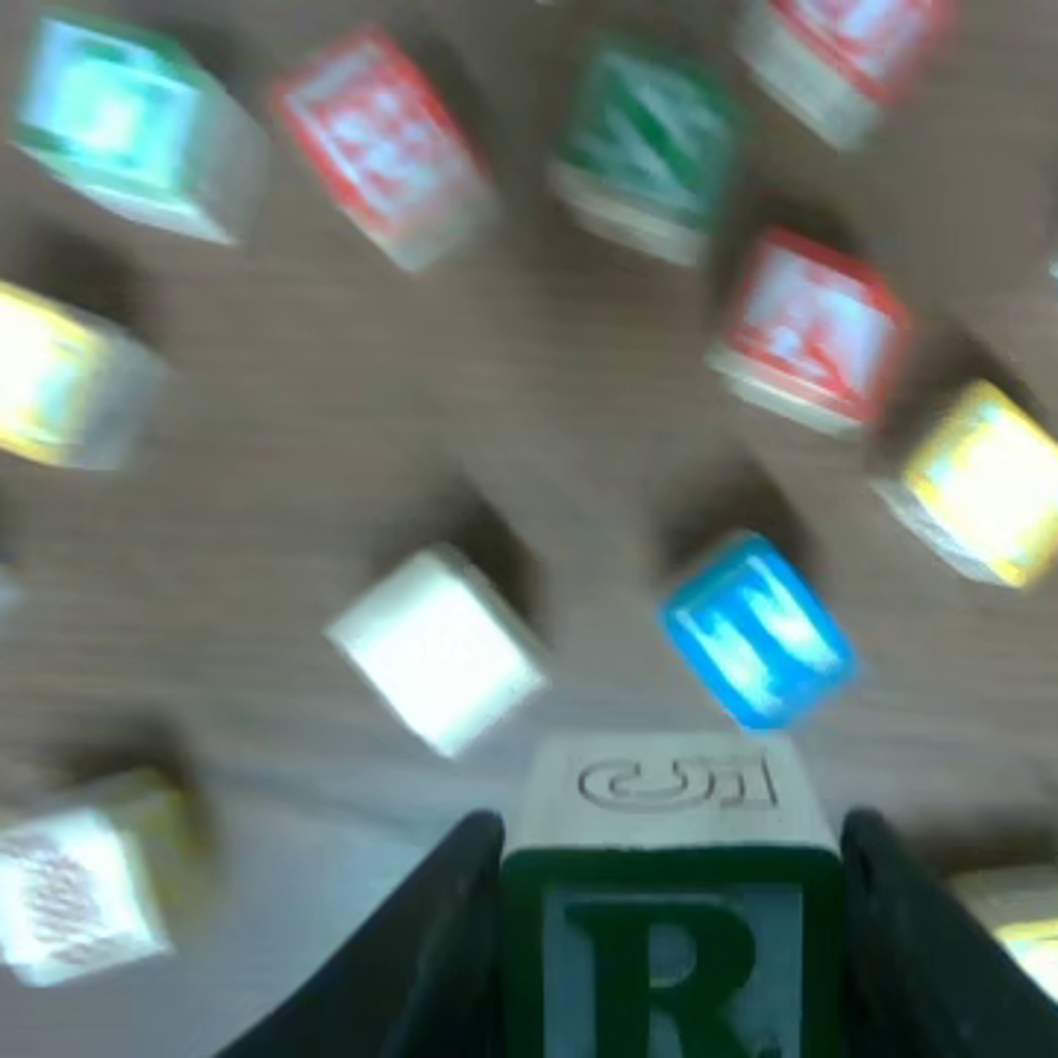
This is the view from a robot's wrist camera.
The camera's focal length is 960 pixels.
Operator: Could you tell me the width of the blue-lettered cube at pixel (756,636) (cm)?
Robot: 3.2 cm or so.
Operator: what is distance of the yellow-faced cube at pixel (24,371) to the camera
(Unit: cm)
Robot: 19.9 cm.
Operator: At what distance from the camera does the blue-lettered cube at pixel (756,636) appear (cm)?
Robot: About 21.1 cm.
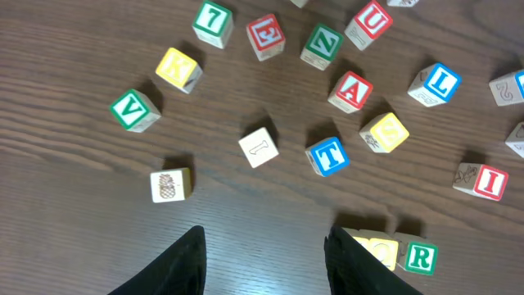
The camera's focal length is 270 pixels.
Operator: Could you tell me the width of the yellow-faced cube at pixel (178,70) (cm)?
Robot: 3.8 cm or so.
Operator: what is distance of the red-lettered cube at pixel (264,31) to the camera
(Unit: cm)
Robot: 26.0 cm.
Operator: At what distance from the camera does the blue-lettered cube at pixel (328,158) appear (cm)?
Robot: About 26.1 cm.
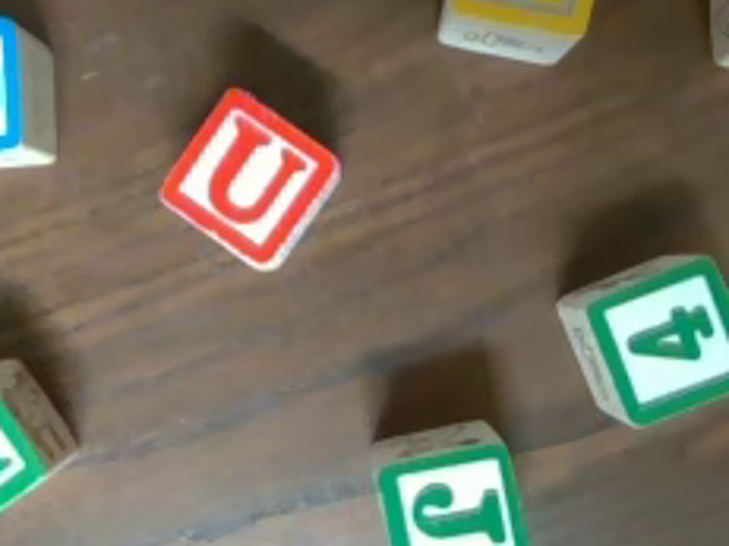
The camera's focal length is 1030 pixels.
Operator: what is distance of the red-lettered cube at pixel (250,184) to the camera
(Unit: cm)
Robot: 22.8 cm.
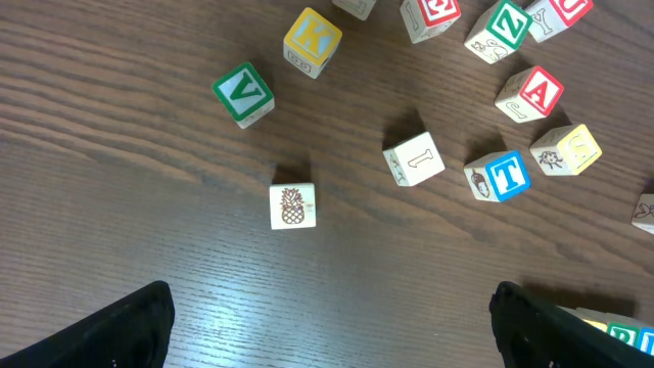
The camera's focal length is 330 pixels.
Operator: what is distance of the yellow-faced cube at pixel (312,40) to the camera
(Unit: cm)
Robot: 22.3 cm.
